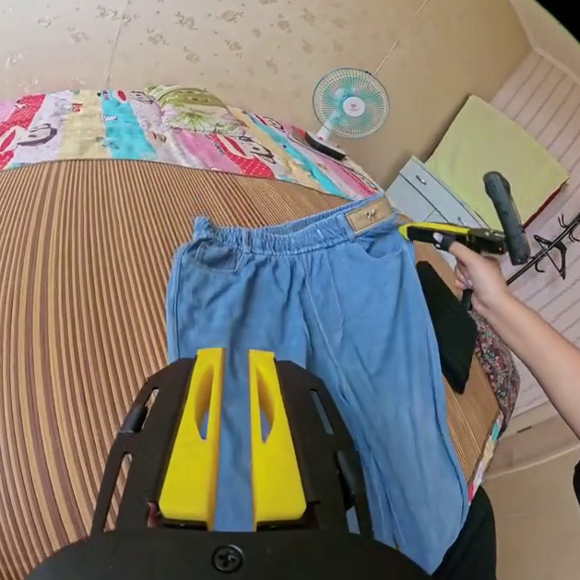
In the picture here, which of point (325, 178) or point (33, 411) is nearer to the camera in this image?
point (33, 411)

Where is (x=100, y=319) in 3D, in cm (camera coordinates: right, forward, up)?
(-19.0, 21.5, -2.0)

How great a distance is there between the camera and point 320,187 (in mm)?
828

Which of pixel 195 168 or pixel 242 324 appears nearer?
pixel 242 324

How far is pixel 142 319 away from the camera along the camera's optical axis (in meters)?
0.242

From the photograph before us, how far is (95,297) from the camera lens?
0.748 feet

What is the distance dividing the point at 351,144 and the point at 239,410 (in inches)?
73.03

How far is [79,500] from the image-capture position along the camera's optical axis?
0.106 meters

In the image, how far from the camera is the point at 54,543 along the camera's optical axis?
0.226 ft

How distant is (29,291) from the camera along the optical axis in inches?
7.39

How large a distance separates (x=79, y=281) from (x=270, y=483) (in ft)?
0.960

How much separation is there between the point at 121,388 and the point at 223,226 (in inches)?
12.15

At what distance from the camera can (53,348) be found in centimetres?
17.2

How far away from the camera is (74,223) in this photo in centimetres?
27.5

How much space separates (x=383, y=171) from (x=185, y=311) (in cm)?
218.3

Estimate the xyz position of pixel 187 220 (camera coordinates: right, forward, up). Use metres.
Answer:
(-0.155, 0.390, 0.115)

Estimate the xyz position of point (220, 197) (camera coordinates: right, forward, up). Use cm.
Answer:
(-12.6, 48.8, 18.4)

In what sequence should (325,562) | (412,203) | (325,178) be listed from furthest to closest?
(412,203), (325,178), (325,562)

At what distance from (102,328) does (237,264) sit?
0.644 feet

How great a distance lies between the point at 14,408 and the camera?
11.8 cm

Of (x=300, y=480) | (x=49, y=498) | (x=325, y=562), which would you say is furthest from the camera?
(x=49, y=498)

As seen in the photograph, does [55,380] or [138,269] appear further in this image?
[138,269]

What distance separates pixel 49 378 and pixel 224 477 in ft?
0.609
